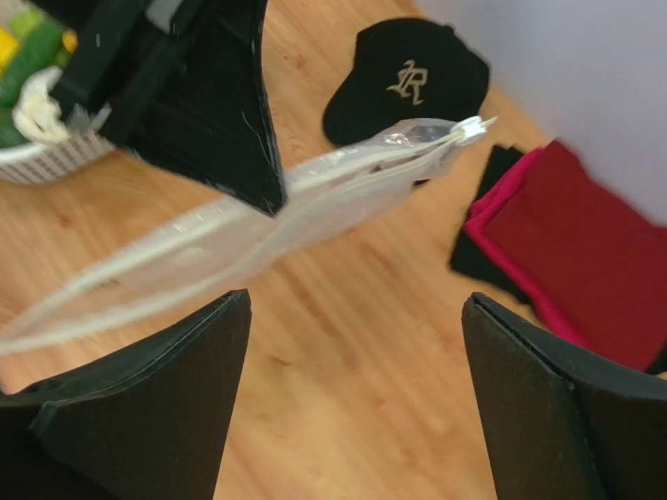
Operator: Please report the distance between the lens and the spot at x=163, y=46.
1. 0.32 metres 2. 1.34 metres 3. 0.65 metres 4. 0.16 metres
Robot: 4
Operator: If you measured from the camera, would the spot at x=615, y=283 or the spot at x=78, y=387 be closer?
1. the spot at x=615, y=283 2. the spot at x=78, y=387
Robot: 2
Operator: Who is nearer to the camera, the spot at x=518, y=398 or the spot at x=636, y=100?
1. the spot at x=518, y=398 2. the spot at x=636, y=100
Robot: 1
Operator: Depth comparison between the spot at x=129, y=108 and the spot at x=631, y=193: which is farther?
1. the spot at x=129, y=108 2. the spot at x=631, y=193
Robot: 2
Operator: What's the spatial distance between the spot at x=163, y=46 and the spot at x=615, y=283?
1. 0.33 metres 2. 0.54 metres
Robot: 2
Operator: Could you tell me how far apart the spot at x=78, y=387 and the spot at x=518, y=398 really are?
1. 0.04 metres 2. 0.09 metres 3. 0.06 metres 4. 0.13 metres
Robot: 2
